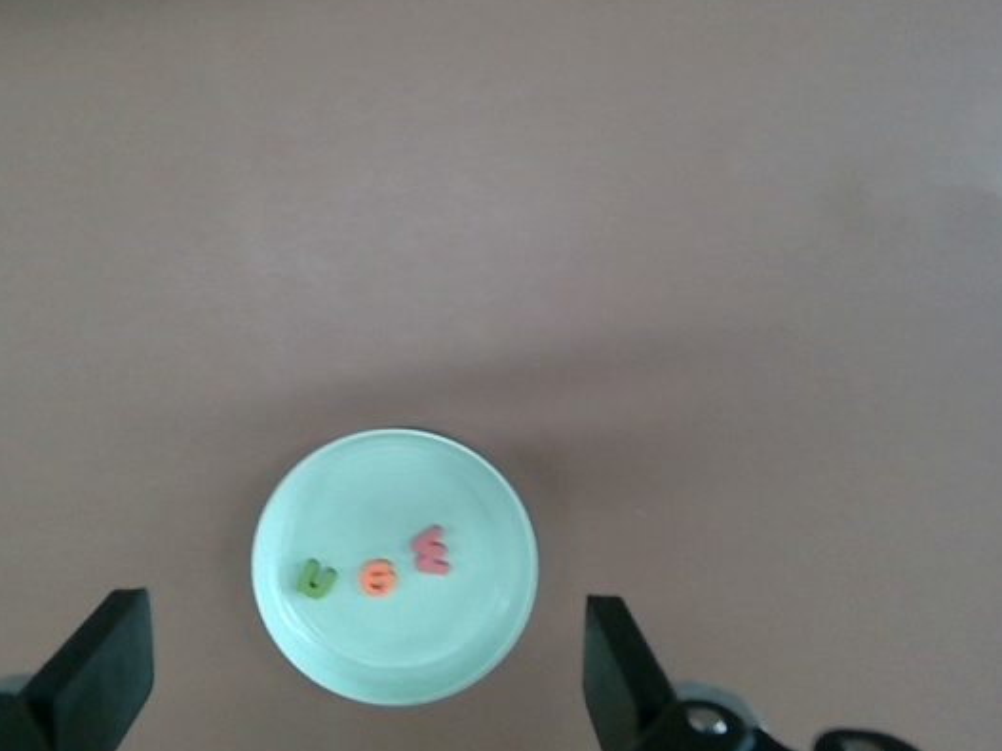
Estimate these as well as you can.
The real-world width of the blue plate is close to 0.20 m.
The depth of the blue plate is 0.54 m.
